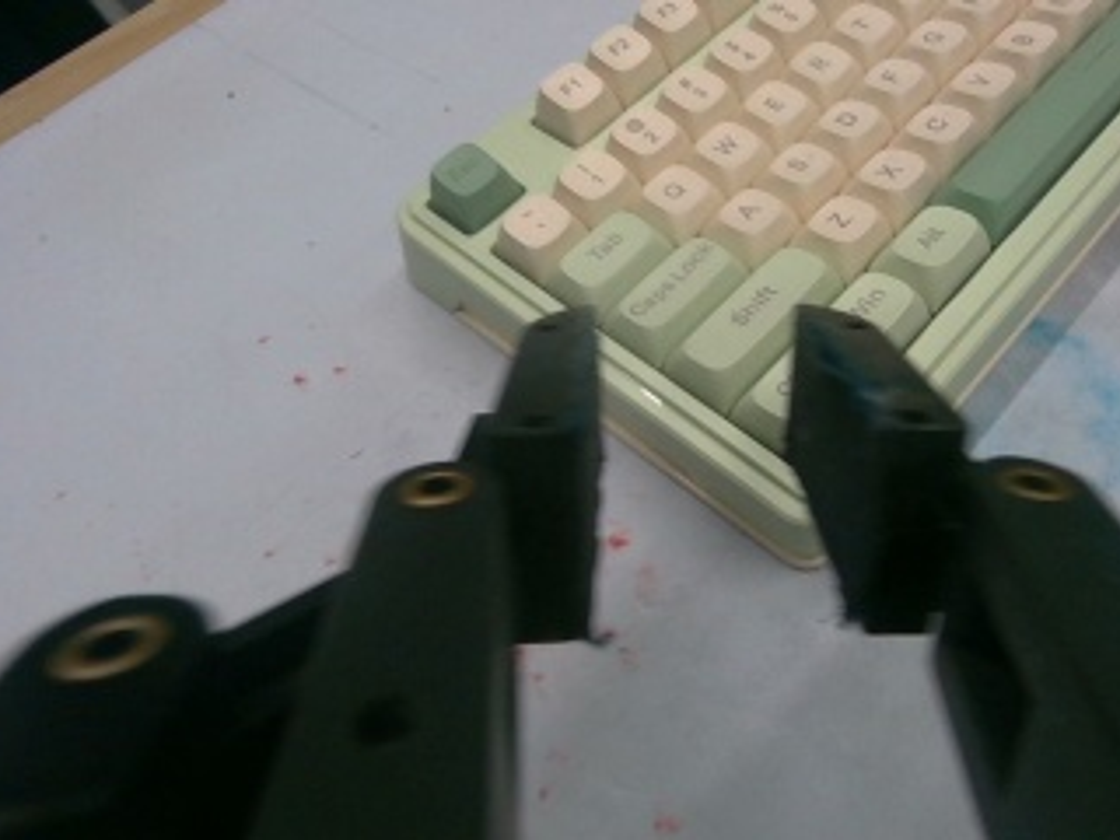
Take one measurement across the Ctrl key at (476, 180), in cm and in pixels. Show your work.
True size ≈ 2.0 cm
Edge pixels: (441, 216), (495, 162)
Apparent size = √((495 − 441)² + (216 − 162)²) = 76 px
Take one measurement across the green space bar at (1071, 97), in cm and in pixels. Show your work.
True size ≈ 1.7 cm
Edge pixels: (1050, 78), (1101, 126)
Apparent size = √((1101 − 1050)² + (126 − 78)²) = 70 px
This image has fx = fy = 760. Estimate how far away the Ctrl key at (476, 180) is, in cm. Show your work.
Distance = focal length × true size / apparent size = 760 × 2.0 / 76 = 20.0 cm
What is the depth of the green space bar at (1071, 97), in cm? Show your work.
Distance = focal length × true size / apparent size = 760 × 1.7 / 70 = 18.5 cm
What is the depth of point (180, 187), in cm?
27.9
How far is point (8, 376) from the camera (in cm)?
24.0
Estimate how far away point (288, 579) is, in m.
0.181
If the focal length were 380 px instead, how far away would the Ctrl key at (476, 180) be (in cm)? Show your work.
Distance = focal length × true size / apparent size = 380 × 2.0 / 76 = 10.0 cm
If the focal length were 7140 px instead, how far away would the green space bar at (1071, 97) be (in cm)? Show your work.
Distance = focal length × true size / apparent size = 7140 × 1.7 / 70 = 173.4 cm
